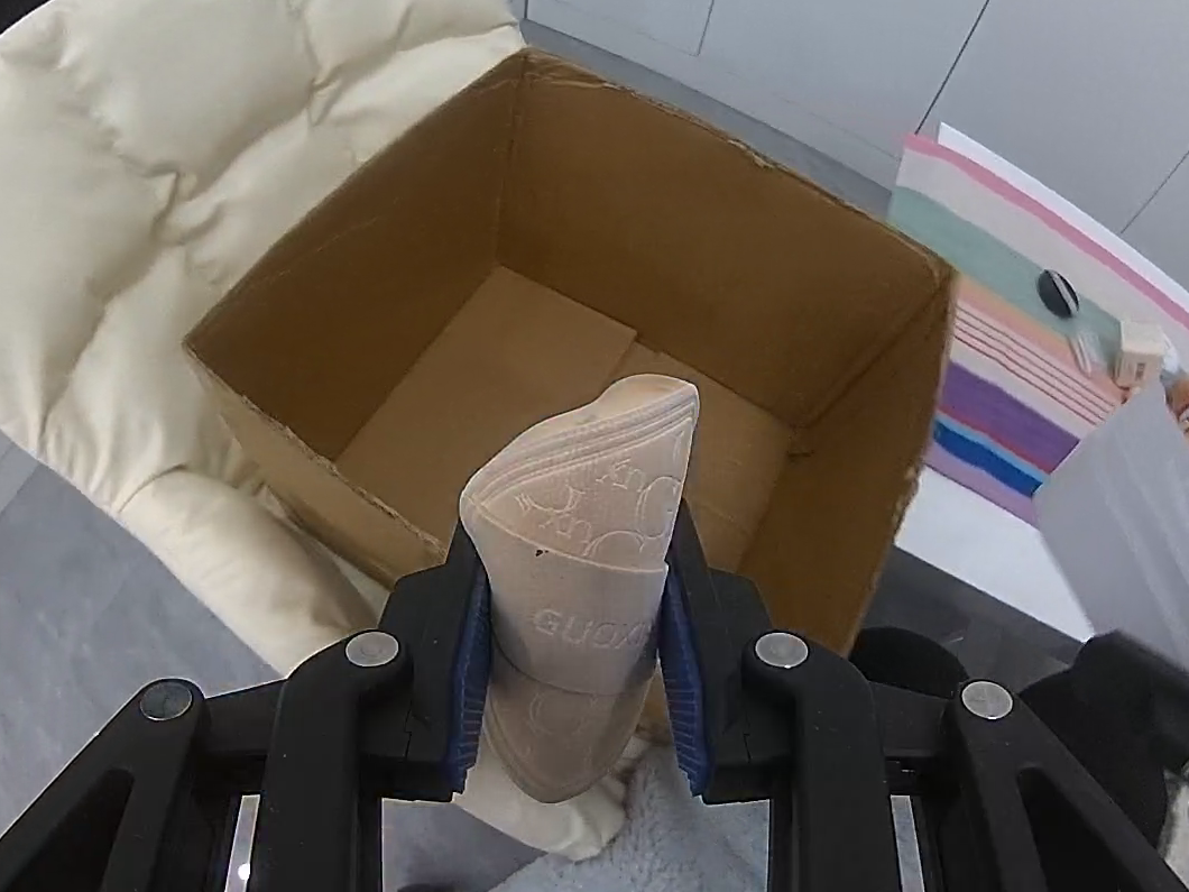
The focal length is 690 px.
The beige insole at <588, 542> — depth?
Approximately 3 in.
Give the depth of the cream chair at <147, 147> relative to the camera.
Approximately 14 in.
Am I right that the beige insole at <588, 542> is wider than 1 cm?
Yes.
